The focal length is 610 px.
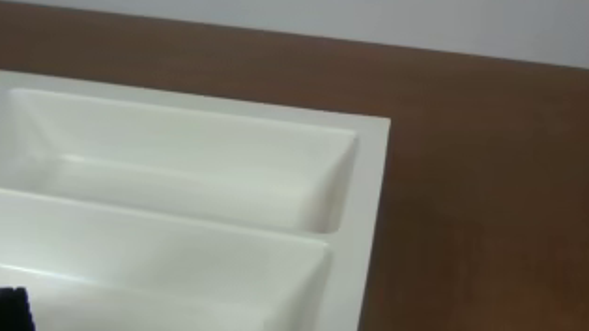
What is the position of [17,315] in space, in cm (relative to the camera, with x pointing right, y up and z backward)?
(-4.1, -2.2, -9.5)

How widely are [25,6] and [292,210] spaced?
45.8 centimetres

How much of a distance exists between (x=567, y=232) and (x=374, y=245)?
0.122 meters

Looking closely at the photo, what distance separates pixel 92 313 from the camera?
0.323 m

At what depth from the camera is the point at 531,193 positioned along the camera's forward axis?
1.344 ft

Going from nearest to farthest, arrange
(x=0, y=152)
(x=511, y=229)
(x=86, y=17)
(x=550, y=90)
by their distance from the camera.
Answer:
(x=511, y=229), (x=0, y=152), (x=550, y=90), (x=86, y=17)

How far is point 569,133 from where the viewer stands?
1.554ft

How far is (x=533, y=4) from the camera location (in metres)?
0.561

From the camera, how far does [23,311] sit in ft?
0.321

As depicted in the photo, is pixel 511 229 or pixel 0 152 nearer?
pixel 511 229

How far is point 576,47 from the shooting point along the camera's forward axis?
574 mm

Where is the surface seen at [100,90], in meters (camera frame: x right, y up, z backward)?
(-0.133, 0.052, -0.418)

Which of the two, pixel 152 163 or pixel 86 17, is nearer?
pixel 152 163

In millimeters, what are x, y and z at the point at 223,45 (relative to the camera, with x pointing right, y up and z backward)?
(-70, 120, -598)

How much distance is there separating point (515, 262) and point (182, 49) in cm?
37.3

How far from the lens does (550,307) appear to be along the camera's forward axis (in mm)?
327

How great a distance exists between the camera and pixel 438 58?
1.925ft

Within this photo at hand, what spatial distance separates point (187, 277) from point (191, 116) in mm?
117

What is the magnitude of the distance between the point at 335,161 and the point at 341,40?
26.2 cm

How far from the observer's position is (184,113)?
399 millimetres

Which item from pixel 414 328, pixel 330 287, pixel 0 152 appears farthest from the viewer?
pixel 0 152

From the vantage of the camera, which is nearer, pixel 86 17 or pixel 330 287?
pixel 330 287
